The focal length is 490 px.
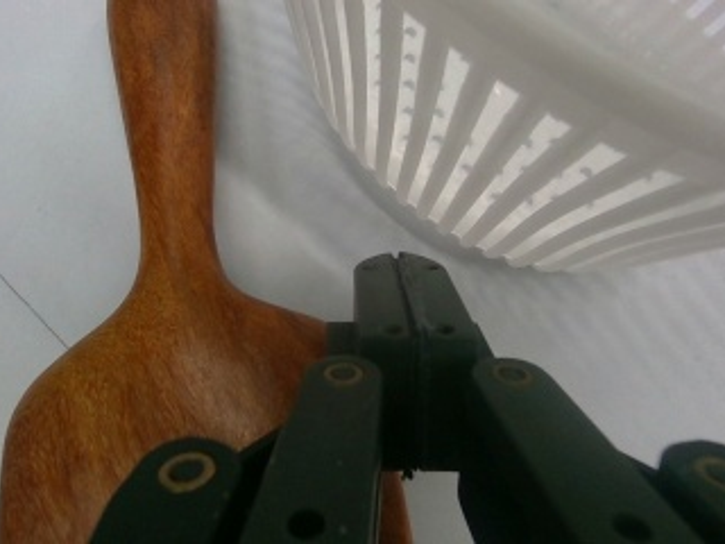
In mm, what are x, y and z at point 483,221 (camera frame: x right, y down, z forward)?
(25, -11, 102)

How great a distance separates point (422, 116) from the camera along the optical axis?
0.079 meters

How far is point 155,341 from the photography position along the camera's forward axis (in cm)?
10.0

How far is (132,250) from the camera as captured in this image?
14.0 centimetres

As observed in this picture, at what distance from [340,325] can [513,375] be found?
0.104 ft

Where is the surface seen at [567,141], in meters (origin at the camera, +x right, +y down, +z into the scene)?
(0.024, -0.015, 0.059)

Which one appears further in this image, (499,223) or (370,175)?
(370,175)

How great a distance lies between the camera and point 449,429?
77 millimetres

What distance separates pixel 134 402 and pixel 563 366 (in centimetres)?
10.6

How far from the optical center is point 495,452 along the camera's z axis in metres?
0.062

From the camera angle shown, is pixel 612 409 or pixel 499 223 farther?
pixel 612 409

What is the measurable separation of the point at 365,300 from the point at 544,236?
3.9 cm

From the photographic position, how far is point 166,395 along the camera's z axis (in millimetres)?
96

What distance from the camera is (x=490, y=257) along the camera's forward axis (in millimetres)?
124

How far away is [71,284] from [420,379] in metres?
0.113

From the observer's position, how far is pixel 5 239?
0.142 m

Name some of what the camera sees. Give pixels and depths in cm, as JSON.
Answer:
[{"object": "wooden paddle", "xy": [152, 375], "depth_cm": 9.8}, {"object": "white basket", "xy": [596, 125], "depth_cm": 5.2}]

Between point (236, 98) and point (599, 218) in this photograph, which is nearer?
point (599, 218)
